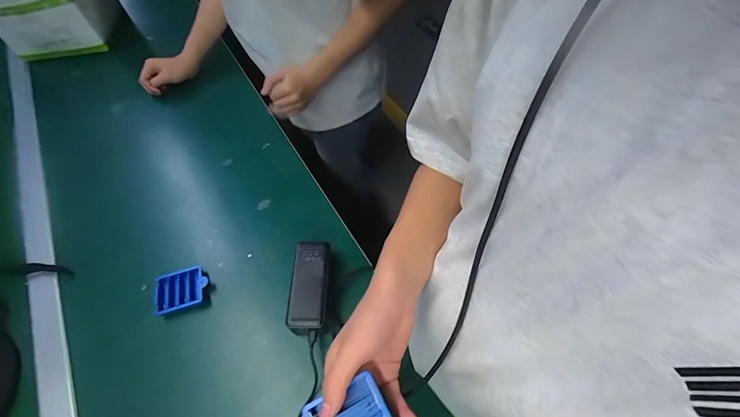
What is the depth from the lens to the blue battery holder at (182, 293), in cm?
53.9
